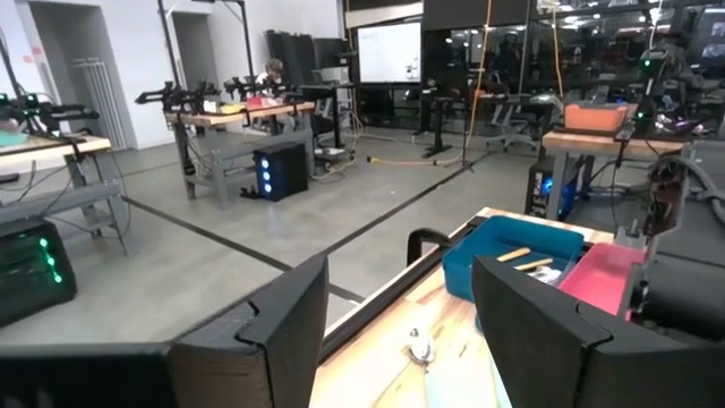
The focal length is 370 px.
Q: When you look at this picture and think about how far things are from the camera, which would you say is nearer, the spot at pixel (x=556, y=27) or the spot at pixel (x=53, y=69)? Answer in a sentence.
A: Looking at the spot at pixel (x=556, y=27) and the spot at pixel (x=53, y=69), what sits nearer the lens is the spot at pixel (x=556, y=27).
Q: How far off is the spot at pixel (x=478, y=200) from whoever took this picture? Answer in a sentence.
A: The distance from the camera to the spot at pixel (x=478, y=200) is 3.3 m.
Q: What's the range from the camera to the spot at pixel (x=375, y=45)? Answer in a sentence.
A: Along the camera's viewing axis, the spot at pixel (x=375, y=45) is 5.3 m out.
